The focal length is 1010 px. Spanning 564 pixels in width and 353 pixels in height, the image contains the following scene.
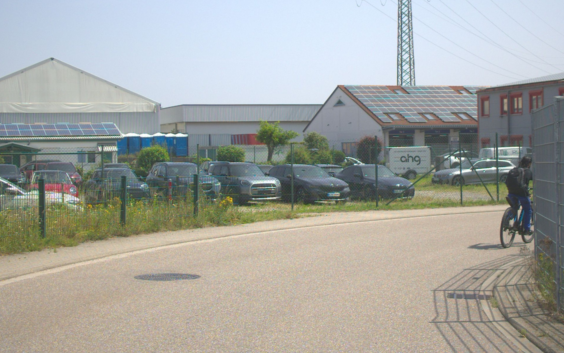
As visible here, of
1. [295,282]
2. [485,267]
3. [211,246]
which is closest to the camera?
[295,282]

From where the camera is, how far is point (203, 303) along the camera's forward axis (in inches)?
430

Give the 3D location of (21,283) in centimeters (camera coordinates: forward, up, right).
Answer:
(1241, -131, -319)

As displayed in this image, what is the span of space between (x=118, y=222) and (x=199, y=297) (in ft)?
23.8

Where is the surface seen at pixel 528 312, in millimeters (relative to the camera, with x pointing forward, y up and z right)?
(10228, -1369, 2490)

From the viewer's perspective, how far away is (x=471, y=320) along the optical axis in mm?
9914

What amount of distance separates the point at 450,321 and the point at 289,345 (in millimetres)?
2117

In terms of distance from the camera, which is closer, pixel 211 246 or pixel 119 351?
pixel 119 351

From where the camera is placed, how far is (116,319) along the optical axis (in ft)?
31.7

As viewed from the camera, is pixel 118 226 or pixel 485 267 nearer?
pixel 485 267

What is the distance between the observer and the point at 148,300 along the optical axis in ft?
36.1

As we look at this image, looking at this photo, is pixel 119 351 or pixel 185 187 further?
pixel 185 187

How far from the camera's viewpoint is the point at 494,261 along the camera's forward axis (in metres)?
15.8

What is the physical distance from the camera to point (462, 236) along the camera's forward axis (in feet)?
66.0

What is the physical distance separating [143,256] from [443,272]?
4.73 metres

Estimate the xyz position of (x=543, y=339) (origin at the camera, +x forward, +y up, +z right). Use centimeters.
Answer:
(875, -140, 226)

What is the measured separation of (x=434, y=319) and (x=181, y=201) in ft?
47.5

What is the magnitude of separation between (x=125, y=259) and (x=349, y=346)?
754 cm

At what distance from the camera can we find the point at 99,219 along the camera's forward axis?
60.9 ft

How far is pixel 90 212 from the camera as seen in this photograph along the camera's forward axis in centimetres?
1757

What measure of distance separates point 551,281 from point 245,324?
3.06m

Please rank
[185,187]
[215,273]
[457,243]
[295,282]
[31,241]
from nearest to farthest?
[295,282]
[215,273]
[31,241]
[457,243]
[185,187]

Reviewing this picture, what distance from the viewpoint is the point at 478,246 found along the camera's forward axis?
18.2 metres
